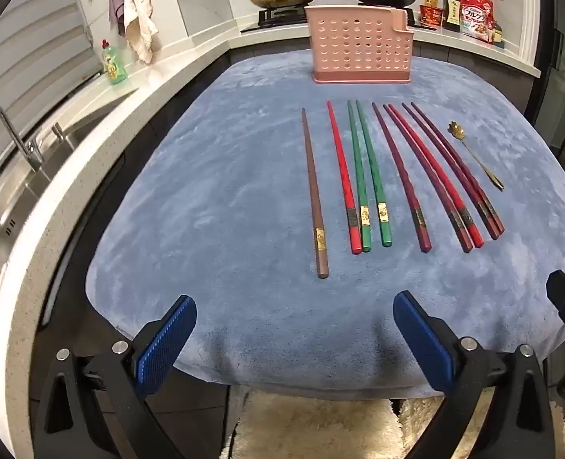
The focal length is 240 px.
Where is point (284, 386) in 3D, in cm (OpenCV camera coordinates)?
(0.0, 10.6, 13.7)

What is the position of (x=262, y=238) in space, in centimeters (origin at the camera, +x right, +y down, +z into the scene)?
(-1.6, 0.7, 19.5)

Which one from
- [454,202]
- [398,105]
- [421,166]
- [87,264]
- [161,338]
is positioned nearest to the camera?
[161,338]

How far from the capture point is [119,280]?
0.20 metres

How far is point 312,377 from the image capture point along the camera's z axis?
0.13m

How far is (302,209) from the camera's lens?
20.5cm

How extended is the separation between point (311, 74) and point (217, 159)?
11.03 inches

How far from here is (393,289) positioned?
0.500 feet

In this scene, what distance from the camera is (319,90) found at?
0.34 m

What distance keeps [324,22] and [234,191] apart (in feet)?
1.01

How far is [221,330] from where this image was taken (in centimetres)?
15.7

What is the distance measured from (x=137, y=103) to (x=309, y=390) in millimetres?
477

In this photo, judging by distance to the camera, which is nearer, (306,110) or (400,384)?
(400,384)

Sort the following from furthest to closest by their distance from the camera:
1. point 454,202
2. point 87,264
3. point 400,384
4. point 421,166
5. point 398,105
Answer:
1. point 398,105
2. point 87,264
3. point 421,166
4. point 454,202
5. point 400,384

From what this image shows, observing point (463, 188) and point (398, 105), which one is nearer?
point (463, 188)

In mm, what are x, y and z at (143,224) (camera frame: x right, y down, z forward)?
(-151, -4, 229)

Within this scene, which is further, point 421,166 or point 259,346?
point 421,166

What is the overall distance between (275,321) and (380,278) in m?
0.08

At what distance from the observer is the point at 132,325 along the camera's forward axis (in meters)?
0.17

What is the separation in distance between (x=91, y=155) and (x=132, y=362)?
0.33 m

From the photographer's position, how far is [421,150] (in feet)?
0.75

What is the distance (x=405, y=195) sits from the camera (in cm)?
19.6

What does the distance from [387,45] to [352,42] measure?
0.212 feet
